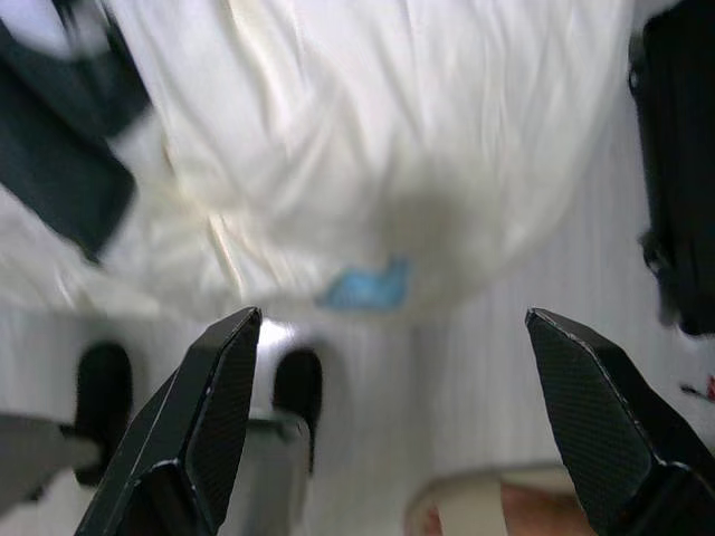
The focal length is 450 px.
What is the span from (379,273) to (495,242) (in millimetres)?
92

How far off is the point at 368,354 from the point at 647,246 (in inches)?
18.84

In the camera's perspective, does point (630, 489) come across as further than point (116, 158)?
No

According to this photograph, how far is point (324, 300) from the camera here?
1.094 feet

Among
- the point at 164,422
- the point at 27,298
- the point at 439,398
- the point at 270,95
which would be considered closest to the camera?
the point at 164,422

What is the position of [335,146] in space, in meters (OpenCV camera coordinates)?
(-0.011, -0.060, 0.229)

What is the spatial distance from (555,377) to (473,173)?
0.191 m

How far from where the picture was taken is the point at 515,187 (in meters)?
0.295

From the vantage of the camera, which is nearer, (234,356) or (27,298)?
(234,356)

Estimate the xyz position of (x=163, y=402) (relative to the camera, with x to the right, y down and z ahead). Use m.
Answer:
(-0.032, 0.023, 0.074)

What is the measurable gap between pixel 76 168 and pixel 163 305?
0.368 ft

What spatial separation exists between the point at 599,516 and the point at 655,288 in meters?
0.782

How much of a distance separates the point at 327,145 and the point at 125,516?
193mm

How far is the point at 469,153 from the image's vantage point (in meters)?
0.259

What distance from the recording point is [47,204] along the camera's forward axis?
0.705 ft

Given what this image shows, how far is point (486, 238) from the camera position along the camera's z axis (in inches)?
12.95

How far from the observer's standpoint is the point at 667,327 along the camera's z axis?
0.721 metres

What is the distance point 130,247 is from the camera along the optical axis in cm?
24.7

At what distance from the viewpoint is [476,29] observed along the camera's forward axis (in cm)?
23.2

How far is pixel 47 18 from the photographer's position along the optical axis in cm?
18.4

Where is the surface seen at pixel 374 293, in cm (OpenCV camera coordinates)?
(1.3, 2.3, 34.4)

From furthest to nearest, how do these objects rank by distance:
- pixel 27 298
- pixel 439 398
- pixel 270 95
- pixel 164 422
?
pixel 439 398 > pixel 27 298 > pixel 270 95 > pixel 164 422

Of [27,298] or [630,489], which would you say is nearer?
[630,489]
